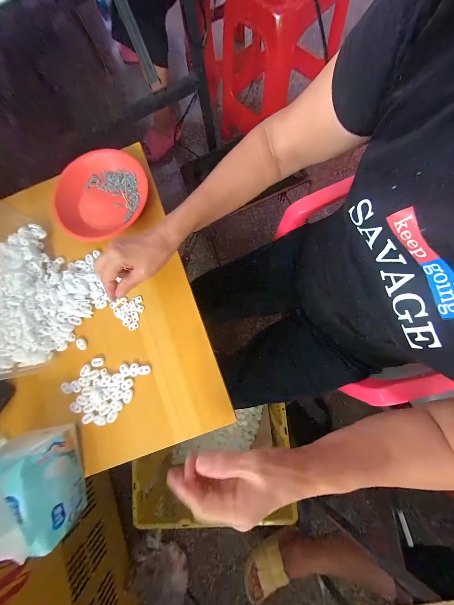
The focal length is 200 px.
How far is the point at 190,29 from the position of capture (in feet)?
1.551

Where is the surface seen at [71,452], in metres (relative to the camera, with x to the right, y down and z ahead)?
(-0.254, 0.246, 0.322)

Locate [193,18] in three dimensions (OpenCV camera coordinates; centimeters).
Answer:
(-7.6, -63.8, 44.1)

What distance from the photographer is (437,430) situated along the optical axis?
246 mm

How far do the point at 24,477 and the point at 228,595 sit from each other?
0.993 m

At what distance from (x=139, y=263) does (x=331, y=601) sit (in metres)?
1.081

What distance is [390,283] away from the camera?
216 mm

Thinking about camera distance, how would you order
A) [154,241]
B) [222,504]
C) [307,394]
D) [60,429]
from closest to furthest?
[222,504] < [154,241] < [60,429] < [307,394]

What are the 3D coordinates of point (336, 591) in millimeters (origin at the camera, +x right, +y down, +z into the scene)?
(335, 887, 603)

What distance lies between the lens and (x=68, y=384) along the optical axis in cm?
35.8

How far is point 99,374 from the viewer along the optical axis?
354mm

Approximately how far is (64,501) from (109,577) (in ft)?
2.197

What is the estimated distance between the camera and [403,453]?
0.238 meters

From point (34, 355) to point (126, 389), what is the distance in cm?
17.7

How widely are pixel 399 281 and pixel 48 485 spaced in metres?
0.539

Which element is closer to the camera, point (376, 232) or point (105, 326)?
point (376, 232)

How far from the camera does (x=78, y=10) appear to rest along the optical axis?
14.39 inches

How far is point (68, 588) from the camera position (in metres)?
0.563

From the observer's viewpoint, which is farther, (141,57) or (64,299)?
(141,57)

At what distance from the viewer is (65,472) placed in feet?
1.013

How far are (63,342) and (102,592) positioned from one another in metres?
0.832

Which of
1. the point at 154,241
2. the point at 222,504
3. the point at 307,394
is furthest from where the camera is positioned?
the point at 307,394
